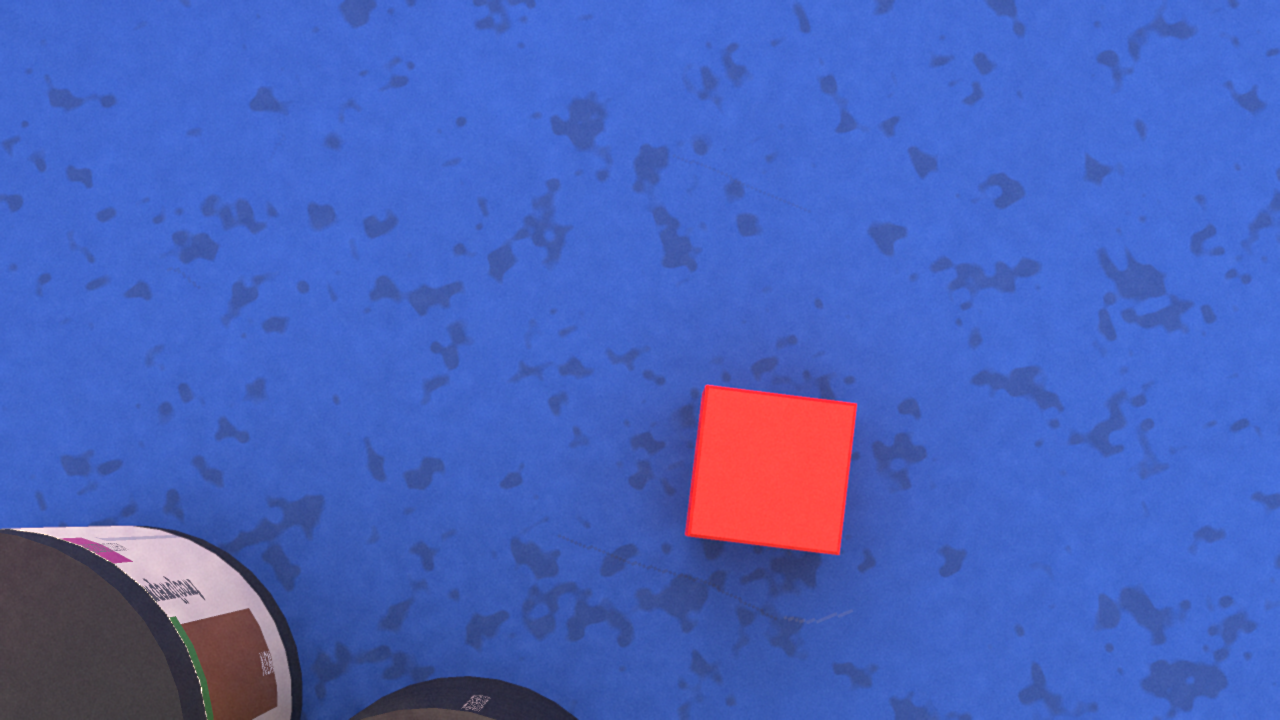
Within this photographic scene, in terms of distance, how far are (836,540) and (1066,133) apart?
100 mm

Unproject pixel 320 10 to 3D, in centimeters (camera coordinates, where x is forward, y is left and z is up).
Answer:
(46.3, 6.5, 7.2)

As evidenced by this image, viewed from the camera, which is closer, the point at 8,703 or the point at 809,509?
the point at 8,703

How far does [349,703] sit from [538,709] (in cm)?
5.3

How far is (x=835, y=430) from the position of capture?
0.428 m

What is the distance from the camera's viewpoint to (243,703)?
38.7 centimetres

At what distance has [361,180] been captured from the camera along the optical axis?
18.12 inches

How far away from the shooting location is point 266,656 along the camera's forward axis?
16.44 inches

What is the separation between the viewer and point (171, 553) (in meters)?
0.406

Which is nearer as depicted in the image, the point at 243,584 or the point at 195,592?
the point at 195,592

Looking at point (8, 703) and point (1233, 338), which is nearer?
point (8, 703)

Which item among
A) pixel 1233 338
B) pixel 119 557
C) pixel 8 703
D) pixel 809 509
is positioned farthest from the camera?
pixel 1233 338

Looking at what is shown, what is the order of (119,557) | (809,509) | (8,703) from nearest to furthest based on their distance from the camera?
(8,703) < (119,557) < (809,509)

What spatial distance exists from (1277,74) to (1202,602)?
0.109 m

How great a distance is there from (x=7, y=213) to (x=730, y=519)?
16.1 cm

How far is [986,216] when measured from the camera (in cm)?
46.0

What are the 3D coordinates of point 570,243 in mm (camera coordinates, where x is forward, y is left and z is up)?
(459, 14, 24)

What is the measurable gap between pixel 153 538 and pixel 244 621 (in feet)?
0.076

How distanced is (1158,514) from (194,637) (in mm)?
199

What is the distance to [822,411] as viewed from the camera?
428mm

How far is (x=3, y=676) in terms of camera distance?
0.315 meters

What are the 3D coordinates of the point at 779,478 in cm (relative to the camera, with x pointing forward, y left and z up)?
(42.7, -2.6, -2.2)

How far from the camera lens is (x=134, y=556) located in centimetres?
37.7
